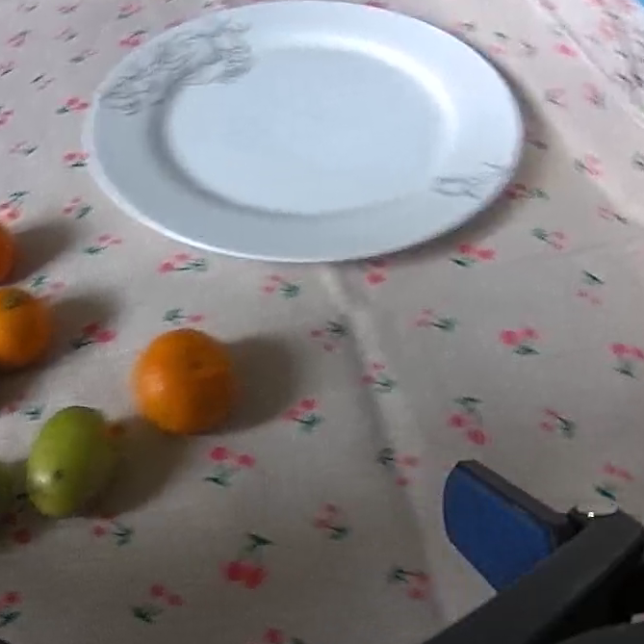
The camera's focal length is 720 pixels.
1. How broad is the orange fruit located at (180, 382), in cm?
3.4 centimetres
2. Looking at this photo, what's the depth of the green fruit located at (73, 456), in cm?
21.8 centimetres
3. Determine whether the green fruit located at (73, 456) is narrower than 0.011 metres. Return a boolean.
false
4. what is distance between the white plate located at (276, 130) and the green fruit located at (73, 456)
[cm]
19.2 centimetres
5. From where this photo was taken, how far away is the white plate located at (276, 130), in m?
0.338 metres
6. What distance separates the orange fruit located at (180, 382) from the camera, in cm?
22.9 centimetres
